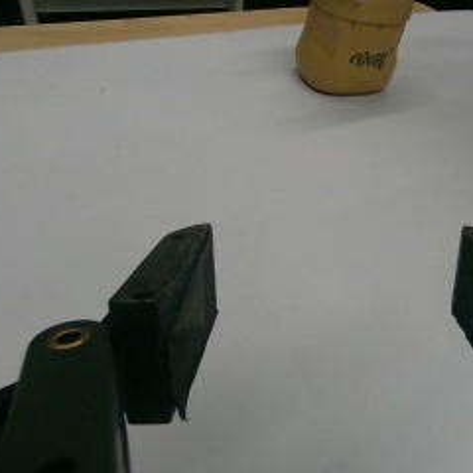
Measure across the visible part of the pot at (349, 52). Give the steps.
Real span: about 8.1 cm
Edge pixels: (296, 48), (397, 48)
Span in the image = 397 - 296 = 101 px
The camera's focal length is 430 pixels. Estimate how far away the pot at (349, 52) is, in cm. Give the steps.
Distance = focal length * real span / span in the image = 430 * 8.1 / 101 = 34.5 cm
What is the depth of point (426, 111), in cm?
36.7
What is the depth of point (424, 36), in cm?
50.0
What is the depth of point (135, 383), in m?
0.07
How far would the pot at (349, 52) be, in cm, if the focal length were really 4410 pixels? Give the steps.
Distance = focal length * real span / span in the image = 4410 * 8.1 / 101 = 353.7 cm
